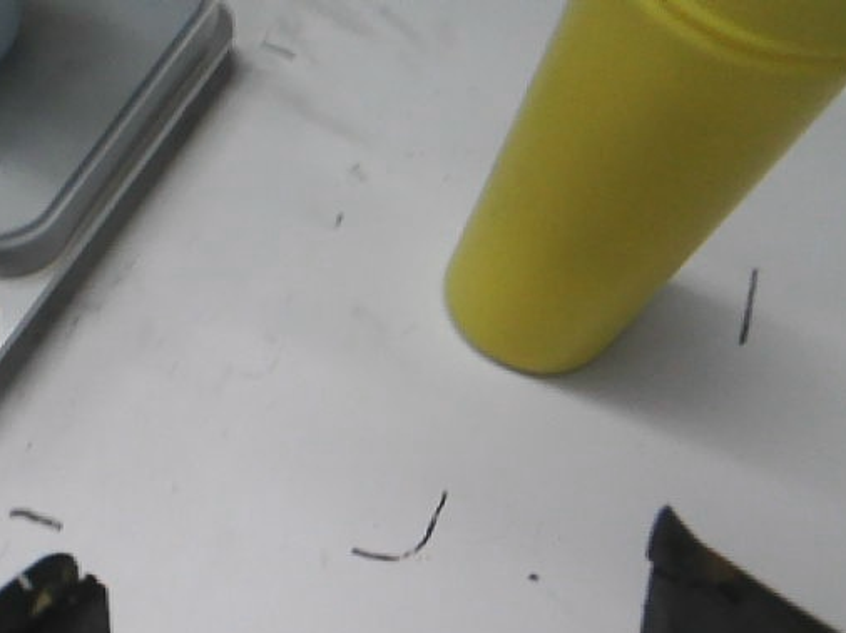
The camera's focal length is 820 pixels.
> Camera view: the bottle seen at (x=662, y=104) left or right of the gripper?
Right, as far as I can tell.
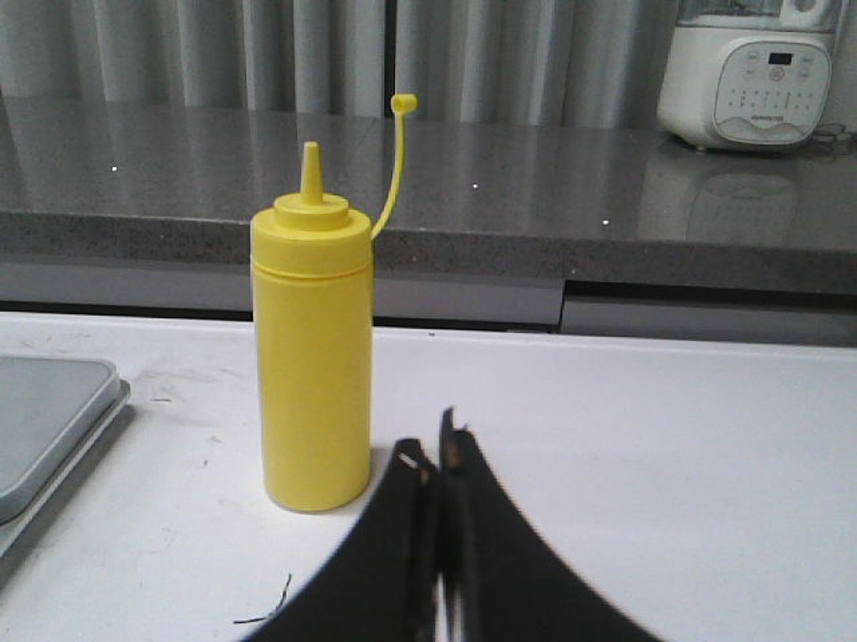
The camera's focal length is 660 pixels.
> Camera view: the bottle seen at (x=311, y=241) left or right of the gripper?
Left, as far as I can tell.
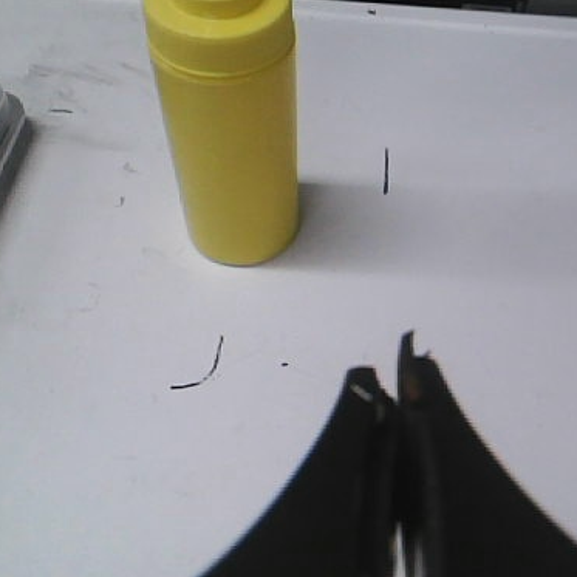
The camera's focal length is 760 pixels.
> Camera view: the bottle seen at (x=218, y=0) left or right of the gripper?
Left, as far as I can tell.
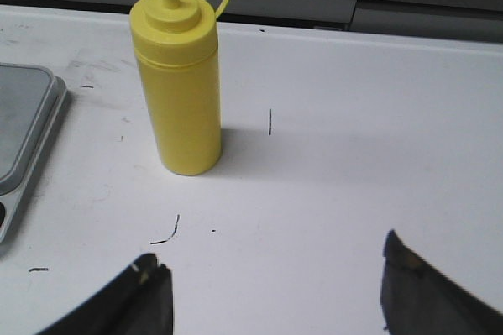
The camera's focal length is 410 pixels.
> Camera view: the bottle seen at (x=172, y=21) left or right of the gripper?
Left, as far as I can tell.
